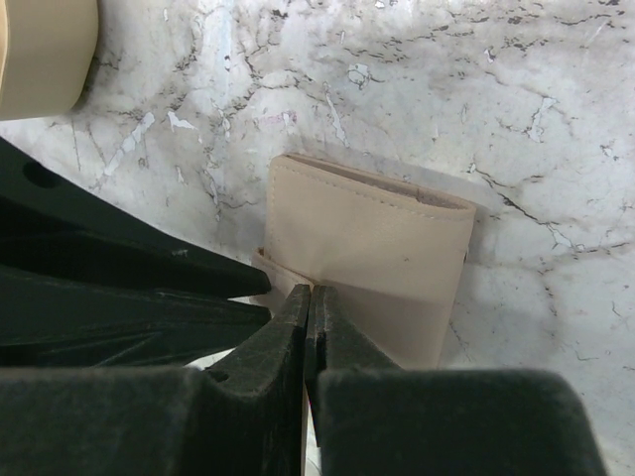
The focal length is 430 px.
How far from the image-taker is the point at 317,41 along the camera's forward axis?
0.15 meters

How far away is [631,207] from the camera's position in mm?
108

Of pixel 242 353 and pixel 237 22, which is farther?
pixel 237 22

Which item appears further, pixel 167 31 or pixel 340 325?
pixel 167 31

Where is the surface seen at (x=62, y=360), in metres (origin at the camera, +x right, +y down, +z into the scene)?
(-0.073, 0.035, 0.124)

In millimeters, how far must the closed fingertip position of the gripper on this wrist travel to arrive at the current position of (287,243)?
22

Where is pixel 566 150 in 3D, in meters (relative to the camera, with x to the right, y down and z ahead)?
(0.067, -0.024, 0.113)

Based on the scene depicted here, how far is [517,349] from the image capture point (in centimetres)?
13.7

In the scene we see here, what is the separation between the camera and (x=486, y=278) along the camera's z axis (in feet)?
0.45

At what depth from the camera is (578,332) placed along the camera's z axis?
0.12m

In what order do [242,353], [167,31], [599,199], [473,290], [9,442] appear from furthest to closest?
[167,31]
[473,290]
[599,199]
[242,353]
[9,442]

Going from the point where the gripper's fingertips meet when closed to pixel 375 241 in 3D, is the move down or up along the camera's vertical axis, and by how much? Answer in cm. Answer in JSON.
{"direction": "up", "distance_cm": 1.8}

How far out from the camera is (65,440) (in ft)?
0.10

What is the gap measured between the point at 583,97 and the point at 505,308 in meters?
0.07

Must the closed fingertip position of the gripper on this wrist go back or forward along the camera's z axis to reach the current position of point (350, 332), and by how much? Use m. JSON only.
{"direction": "back", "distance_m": 0.050}

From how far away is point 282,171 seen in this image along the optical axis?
6.03 inches

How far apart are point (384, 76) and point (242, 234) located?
9.7 cm

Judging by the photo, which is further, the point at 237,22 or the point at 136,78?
the point at 136,78

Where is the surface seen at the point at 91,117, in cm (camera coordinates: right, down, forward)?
(-12.6, -6.7, 24.3)

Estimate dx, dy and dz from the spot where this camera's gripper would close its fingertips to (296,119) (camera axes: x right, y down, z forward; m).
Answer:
(-0.007, -0.064, 0.013)

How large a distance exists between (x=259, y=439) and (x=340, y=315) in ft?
0.20

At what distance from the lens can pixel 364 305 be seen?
143 millimetres

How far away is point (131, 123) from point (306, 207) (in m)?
0.13

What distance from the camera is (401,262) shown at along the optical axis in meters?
0.13

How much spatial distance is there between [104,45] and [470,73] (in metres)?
0.18

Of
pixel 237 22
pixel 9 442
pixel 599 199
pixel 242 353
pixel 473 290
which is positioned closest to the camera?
pixel 9 442

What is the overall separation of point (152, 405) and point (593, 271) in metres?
0.12
